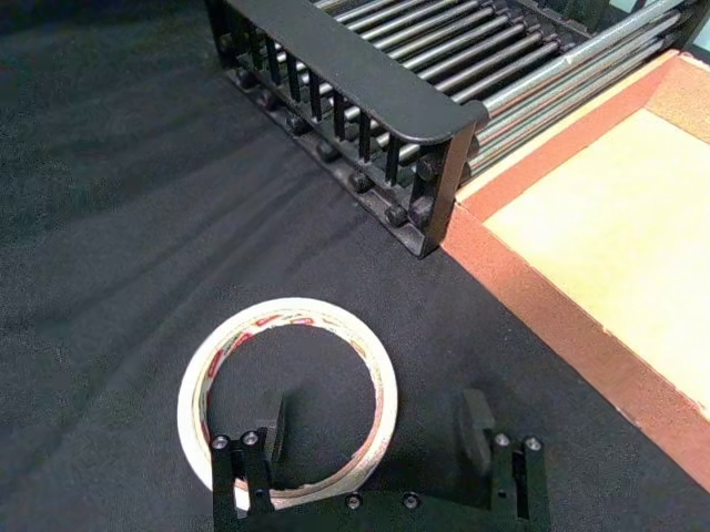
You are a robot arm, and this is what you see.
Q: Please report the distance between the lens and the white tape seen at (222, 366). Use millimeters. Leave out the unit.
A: 198
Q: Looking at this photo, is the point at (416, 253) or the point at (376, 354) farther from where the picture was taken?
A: point at (416, 253)
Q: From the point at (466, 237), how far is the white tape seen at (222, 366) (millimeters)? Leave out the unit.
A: 131
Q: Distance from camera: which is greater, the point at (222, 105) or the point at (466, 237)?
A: point at (222, 105)
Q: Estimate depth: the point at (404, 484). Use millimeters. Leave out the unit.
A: 173
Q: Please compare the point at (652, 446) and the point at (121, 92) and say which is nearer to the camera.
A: point at (652, 446)
